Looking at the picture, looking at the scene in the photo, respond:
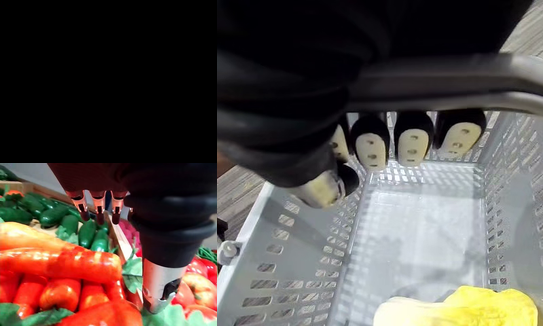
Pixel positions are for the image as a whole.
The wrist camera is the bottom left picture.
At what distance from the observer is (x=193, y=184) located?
0.040 metres

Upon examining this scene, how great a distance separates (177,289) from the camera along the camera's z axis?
0.243 ft

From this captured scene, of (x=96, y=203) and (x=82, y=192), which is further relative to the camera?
(x=96, y=203)

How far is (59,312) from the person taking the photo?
0.092 metres

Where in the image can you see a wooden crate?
(119, 236)

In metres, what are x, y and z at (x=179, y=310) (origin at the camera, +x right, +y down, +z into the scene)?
(0.074, 0.067, 0.110)

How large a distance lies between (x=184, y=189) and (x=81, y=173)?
66 millimetres

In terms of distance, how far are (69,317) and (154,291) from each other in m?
0.073

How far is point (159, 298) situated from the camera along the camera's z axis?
0.258 ft

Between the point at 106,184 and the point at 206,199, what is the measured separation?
64 mm

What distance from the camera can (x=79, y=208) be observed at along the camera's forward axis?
15.2cm

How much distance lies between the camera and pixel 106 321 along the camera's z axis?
0.080 meters

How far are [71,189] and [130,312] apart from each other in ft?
0.399

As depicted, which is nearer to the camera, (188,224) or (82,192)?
(188,224)

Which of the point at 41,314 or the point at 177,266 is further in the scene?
the point at 41,314

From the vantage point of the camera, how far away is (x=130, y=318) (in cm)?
8.2

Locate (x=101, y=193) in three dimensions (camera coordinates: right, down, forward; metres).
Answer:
(-0.013, -0.070, 0.132)

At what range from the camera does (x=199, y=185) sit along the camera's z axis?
0.040 m
